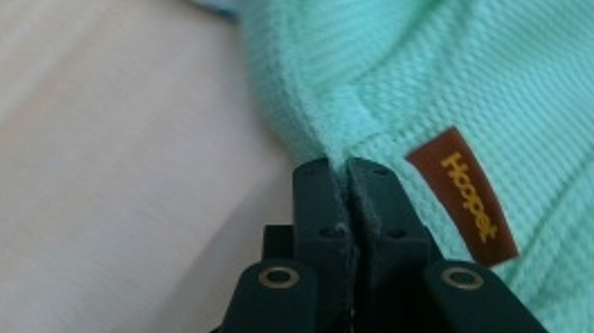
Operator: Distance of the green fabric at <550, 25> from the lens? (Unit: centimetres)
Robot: 11.2 cm
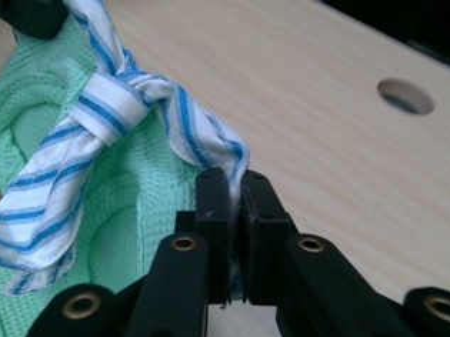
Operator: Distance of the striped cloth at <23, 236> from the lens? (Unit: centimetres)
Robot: 8.9 cm
